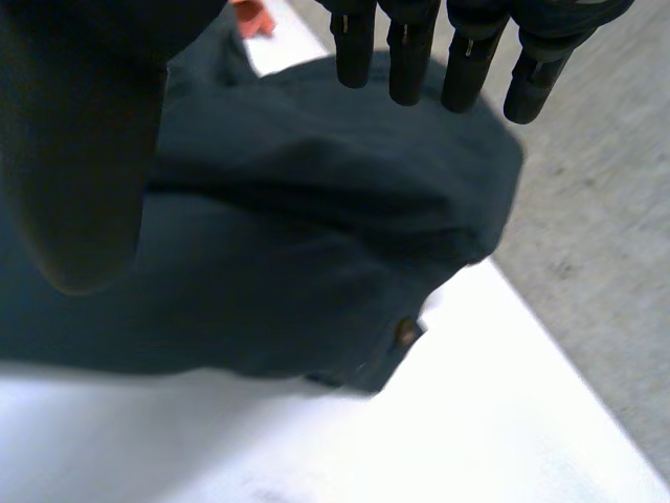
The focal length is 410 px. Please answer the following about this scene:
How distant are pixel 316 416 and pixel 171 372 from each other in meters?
0.090

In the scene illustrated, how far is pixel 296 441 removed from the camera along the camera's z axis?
0.742 ft

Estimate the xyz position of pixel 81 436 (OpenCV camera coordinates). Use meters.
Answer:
(-0.103, 0.077, 0.167)

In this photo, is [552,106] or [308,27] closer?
[552,106]

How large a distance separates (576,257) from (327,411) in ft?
1.531

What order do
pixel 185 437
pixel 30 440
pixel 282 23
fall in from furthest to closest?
pixel 282 23 → pixel 185 437 → pixel 30 440

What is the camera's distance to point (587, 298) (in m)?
0.557

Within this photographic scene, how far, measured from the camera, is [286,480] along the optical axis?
0.209 meters

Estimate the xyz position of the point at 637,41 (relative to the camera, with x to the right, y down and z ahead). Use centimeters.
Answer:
(37.6, -25.4, 50.3)

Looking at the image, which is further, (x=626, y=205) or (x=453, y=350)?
(x=626, y=205)

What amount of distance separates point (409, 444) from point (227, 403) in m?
0.134

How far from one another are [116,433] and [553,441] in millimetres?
396

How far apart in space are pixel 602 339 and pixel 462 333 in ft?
0.887

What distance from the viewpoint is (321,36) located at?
2.622ft

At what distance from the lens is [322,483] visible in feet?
0.722

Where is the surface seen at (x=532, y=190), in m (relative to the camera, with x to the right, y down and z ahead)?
(0.288, -0.083, 0.590)

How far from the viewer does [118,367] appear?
188 mm

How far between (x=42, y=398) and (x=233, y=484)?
91 mm

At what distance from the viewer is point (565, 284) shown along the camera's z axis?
572mm

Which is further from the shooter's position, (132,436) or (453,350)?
(453,350)

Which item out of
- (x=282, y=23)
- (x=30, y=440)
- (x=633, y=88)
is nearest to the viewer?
(x=30, y=440)

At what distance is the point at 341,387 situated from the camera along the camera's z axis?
27.1cm

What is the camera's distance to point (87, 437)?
168 mm
